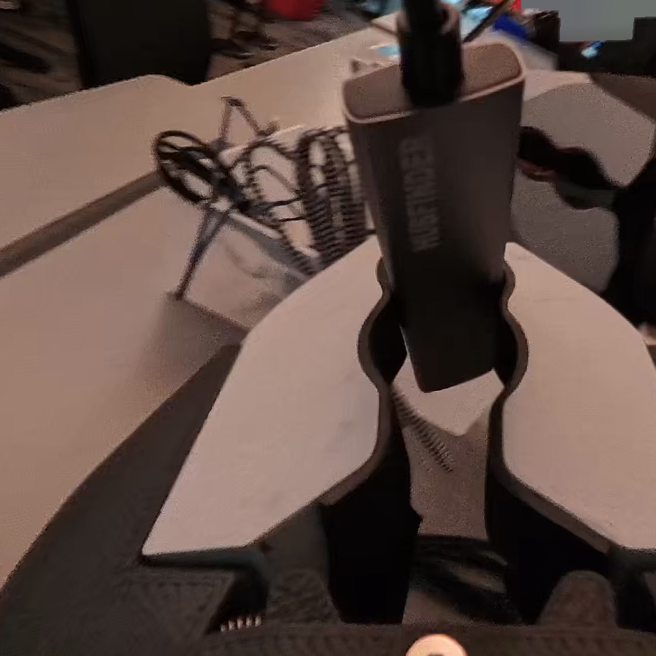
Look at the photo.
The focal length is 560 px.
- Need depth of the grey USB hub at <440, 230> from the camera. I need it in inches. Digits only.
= 3.2
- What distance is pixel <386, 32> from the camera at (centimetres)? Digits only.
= 181.1
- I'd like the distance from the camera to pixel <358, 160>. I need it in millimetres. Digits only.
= 71
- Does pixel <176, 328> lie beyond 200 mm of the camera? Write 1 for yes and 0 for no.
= 1
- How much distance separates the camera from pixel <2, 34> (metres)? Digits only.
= 2.548
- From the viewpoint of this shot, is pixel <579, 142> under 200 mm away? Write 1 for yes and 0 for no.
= 1
